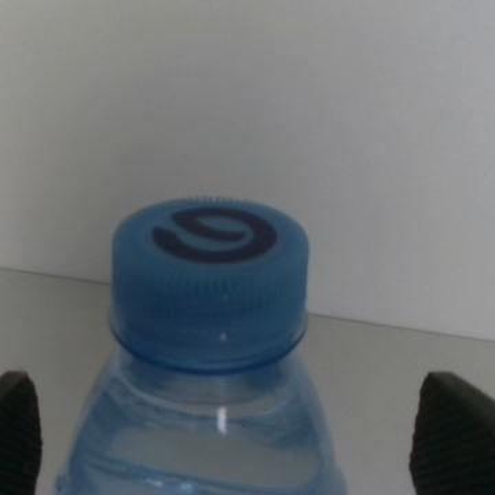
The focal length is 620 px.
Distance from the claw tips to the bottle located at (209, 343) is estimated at 8.6 in.
